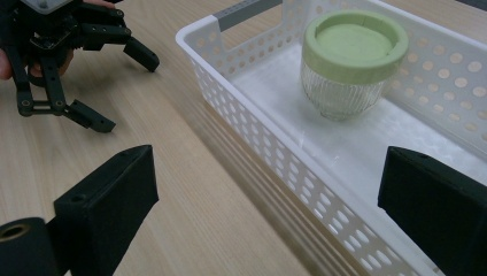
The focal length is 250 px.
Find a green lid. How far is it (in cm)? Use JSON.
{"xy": [355, 43], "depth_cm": 20.7}
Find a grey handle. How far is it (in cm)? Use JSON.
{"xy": [225, 16], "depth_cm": 23.1}
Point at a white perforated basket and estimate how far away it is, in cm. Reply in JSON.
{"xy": [323, 154], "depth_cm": 22.4}
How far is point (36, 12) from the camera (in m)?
0.200
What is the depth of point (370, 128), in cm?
23.6
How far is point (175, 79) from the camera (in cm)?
29.6
